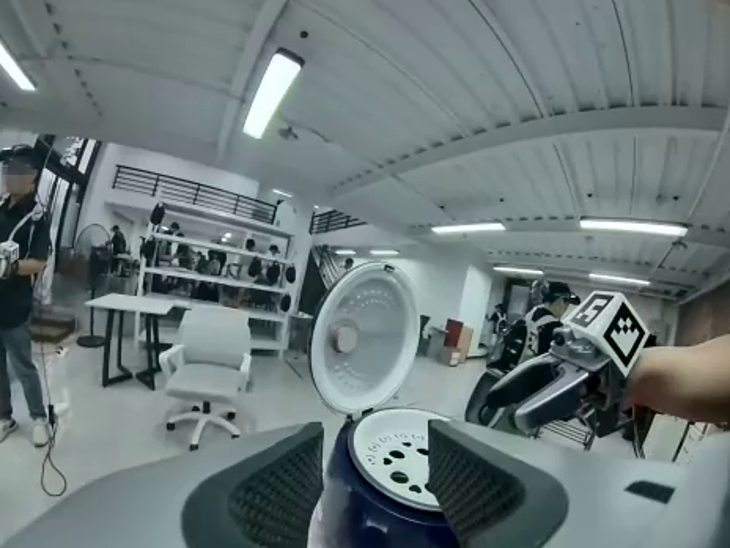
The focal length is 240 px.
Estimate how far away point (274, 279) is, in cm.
313.1
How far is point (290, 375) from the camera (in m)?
2.81
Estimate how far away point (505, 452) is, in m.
0.06
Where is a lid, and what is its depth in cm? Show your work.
Position in the image: (365, 331)
Opposite edges: (355, 411), (374, 261)
Span in pixels = sqrt((374 - 355)^2 + (411 - 261)^2) = 151 px
Physical span ≈ 25.9 cm
Distance = focal length * physical span / span in pixels = 240 * 25.9 / 151 = 41.2 cm
